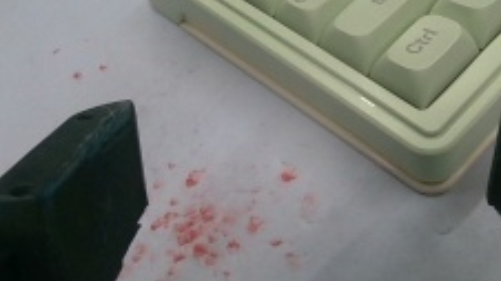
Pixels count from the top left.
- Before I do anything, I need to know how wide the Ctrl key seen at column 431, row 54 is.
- ~22mm
